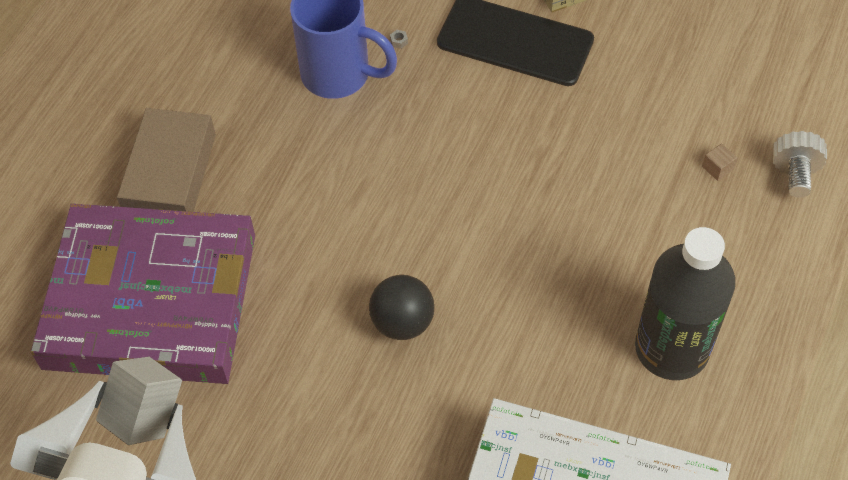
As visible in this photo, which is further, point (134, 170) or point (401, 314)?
point (134, 170)

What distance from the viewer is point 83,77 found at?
4.371 ft

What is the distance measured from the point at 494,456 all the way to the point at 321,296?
236mm

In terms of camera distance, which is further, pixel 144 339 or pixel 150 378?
pixel 144 339

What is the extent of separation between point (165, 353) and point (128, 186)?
179mm

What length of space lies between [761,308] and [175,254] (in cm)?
51.9

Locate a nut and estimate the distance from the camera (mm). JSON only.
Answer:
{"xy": [400, 42], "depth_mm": 1338}

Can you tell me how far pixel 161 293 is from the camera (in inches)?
45.72

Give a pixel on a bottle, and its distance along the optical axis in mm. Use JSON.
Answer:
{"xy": [685, 306], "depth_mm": 1046}

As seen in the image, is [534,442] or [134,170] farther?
[134,170]

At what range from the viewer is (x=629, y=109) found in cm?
130.0

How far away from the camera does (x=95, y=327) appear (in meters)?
1.145

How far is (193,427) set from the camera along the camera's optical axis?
113.5 cm

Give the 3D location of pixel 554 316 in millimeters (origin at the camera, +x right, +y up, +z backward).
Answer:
(115, -68, -1184)

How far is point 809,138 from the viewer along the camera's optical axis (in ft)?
4.007

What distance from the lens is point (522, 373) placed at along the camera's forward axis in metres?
1.156

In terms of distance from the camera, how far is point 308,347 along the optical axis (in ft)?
3.846

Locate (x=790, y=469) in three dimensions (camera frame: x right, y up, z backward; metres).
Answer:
(0.564, -0.353, -2.063)

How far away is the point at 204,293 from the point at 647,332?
38.0 cm
